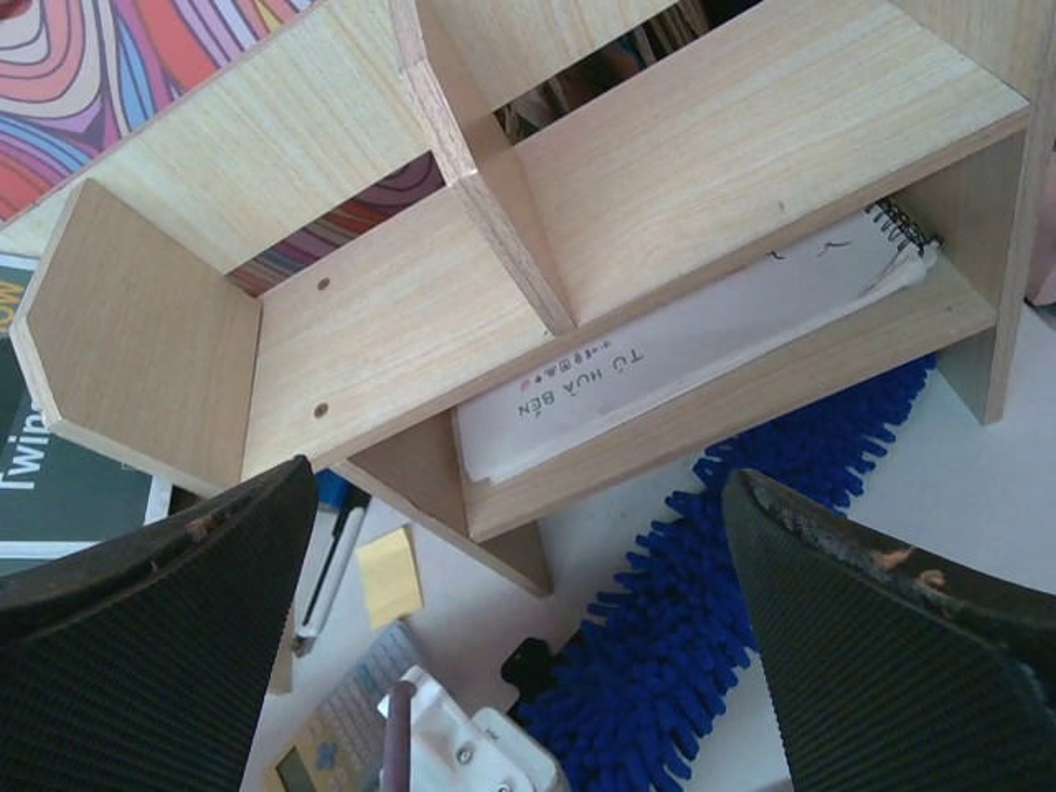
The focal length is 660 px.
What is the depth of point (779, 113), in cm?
28.4
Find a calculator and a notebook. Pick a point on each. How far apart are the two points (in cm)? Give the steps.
Calculator: pixel (335, 751), depth ≈ 49.0 cm
Notebook: pixel (870, 254), depth ≈ 35.1 cm
Difference across the image ≈ 47.6 cm
Depth difference = 49.0 - 35.1 = 13.9 cm
Total distance = √(difference across the image² + depth difference²) = √(47.6² + 13.9²) = 49.6 cm
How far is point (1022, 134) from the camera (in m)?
0.24
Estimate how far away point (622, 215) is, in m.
0.29
